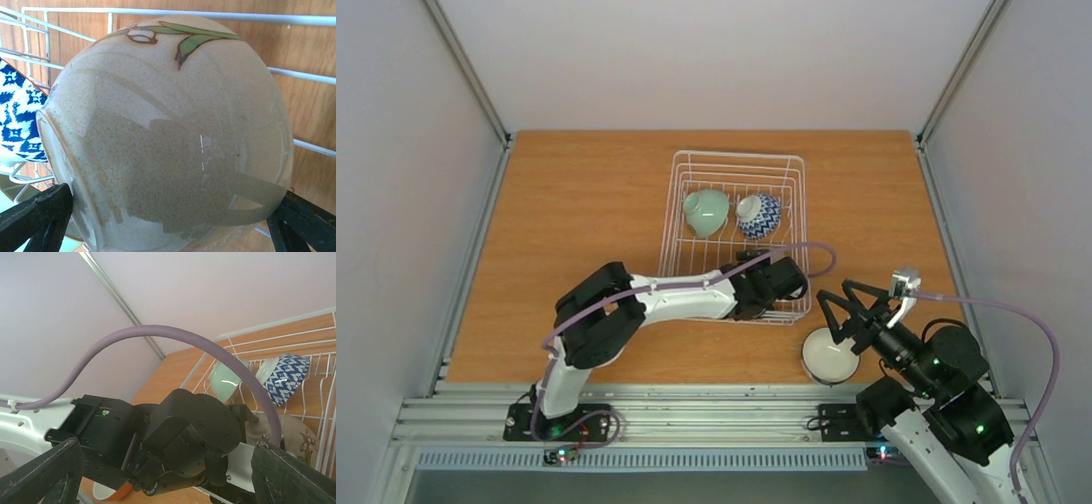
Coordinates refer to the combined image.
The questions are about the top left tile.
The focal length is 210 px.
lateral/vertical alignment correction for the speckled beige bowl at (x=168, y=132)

Needs 0.0 cm right and 4.2 cm up to point at the speckled beige bowl at (x=168, y=132).

